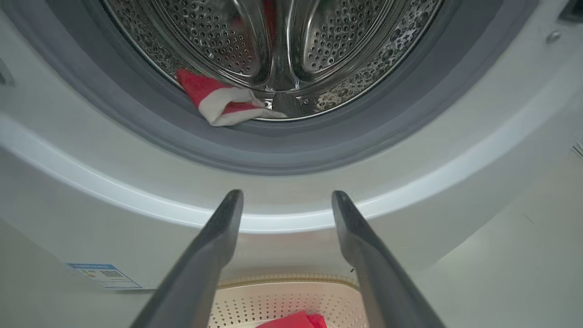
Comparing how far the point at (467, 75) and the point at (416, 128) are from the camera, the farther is the point at (416, 128).
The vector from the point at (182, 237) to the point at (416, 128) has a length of 259 mm.
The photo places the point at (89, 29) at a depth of 143 mm.
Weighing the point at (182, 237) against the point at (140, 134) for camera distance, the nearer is the point at (140, 134).
